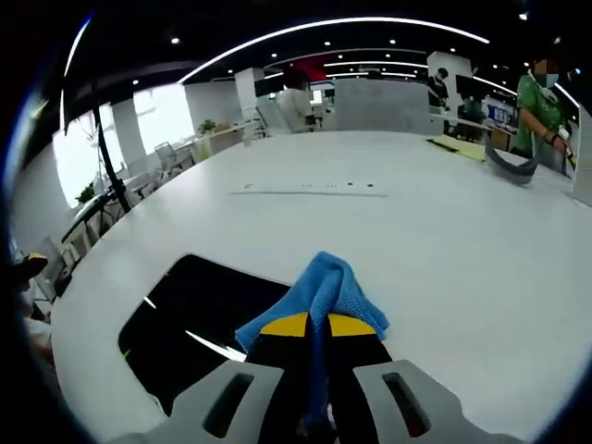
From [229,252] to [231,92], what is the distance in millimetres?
6778

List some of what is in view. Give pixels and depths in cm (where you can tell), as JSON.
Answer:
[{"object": "blue cloth", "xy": [324, 294], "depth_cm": 11.6}, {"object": "mirror", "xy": [190, 324]}]

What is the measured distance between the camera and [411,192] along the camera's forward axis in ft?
0.878

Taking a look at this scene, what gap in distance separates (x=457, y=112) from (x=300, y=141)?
12.995ft

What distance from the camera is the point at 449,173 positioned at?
31.7cm

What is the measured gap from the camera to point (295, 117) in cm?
154.7

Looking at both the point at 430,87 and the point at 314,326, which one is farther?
the point at 430,87

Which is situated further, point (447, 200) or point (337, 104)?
point (337, 104)

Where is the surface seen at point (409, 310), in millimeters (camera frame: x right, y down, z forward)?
(78, 65, 126)

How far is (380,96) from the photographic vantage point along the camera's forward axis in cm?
69.0

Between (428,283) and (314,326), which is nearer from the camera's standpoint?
(314,326)

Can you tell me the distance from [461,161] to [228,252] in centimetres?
55.9

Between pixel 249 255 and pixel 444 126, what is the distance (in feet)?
9.341

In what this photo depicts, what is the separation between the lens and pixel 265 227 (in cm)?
24.7

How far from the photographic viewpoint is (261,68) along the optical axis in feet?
14.965

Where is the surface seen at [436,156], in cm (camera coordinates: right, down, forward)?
(33.4, -18.2, 40.5)

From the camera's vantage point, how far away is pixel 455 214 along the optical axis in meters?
0.210

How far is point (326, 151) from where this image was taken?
51.3cm
